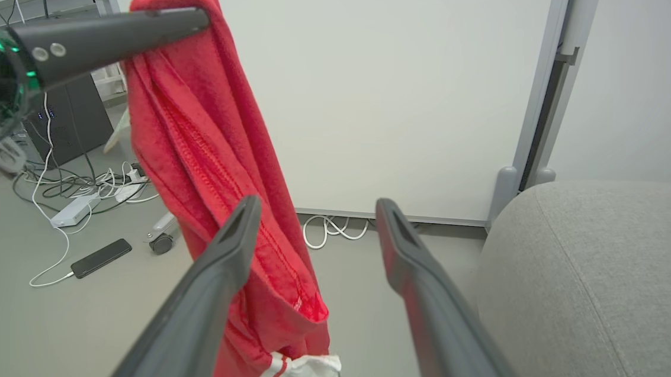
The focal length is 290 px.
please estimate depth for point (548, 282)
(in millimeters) 307
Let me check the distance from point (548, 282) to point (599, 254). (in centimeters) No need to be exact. 6
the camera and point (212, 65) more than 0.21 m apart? No.
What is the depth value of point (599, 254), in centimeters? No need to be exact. 29
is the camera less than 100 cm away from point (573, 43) Yes.
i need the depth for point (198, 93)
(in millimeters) 139
